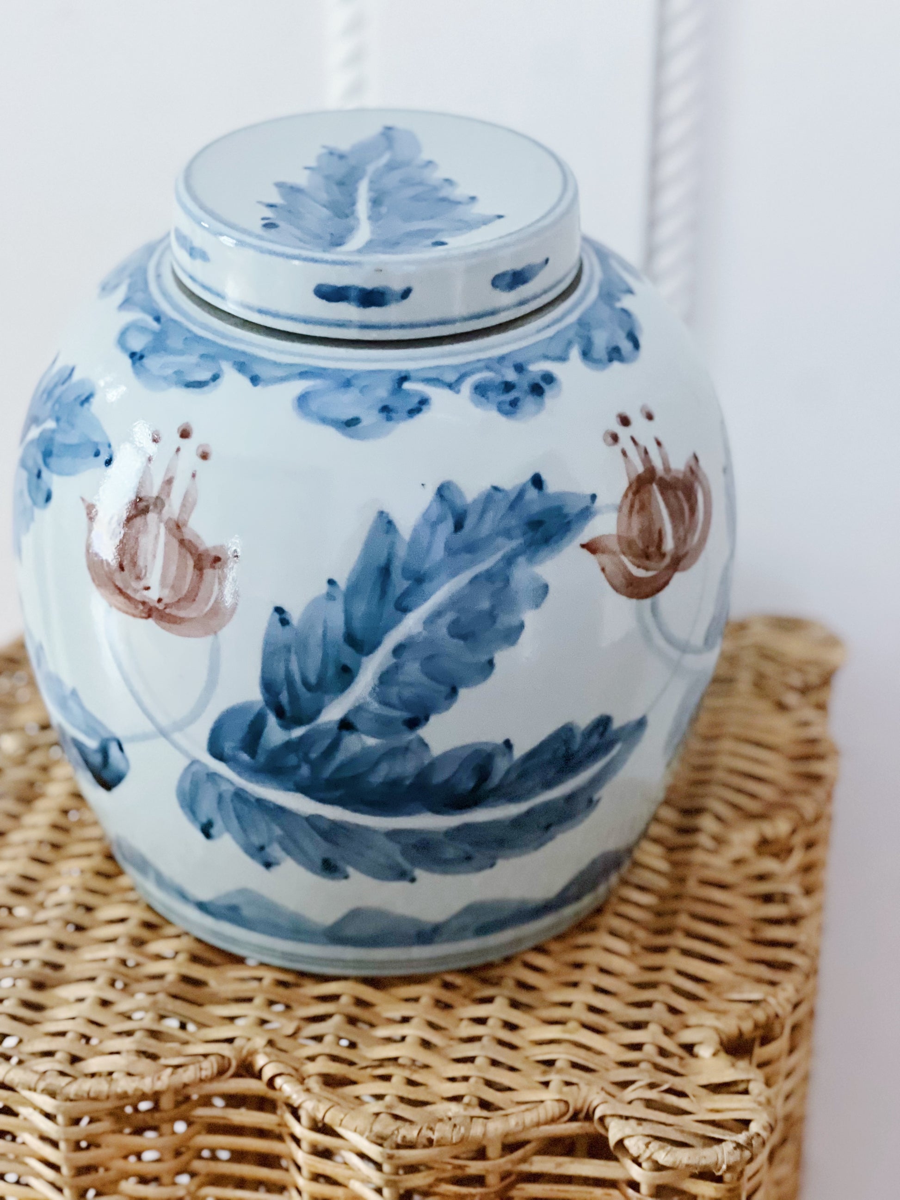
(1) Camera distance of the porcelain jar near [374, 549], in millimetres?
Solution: Maybe 547 mm.
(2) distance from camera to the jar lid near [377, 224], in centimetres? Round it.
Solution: 58 cm from the camera.
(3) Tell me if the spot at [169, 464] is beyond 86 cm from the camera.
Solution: no
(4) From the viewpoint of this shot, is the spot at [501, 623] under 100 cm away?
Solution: yes
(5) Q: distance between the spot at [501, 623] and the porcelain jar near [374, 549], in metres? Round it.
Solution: They're about 0.04 m apart.
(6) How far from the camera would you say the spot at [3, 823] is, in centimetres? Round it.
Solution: It's about 71 cm away.
